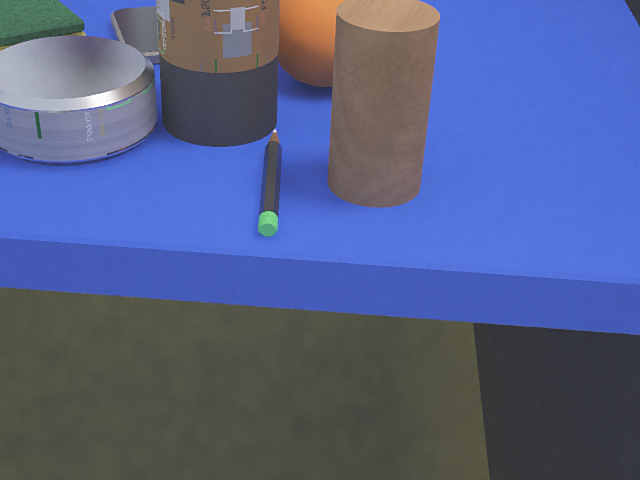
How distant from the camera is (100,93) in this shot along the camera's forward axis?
443mm

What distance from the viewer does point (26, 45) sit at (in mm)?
486

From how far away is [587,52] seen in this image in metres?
0.602

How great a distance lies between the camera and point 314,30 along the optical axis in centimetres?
50.4

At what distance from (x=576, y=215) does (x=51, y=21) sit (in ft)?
0.963

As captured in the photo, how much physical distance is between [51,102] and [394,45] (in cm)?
16.0

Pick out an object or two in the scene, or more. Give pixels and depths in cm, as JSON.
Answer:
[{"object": "cylinder", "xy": [381, 99], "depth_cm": 40.6}, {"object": "can", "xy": [74, 100], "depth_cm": 43.7}]

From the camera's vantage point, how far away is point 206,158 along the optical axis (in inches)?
18.40

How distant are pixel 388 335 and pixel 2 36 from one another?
1400mm

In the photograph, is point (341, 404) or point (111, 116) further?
point (341, 404)

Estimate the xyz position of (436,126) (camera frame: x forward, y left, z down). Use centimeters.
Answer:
(50.7, -6.2, -6.0)

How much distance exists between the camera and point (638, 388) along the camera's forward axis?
805 millimetres

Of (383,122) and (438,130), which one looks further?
(438,130)

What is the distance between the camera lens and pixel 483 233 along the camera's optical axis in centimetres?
42.1

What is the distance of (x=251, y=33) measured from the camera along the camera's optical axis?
17.73 inches

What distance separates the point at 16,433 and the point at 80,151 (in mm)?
1250

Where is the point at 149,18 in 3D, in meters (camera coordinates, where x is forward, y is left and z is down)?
(0.597, 0.107, -0.139)

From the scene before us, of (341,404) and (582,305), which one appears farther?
(341,404)
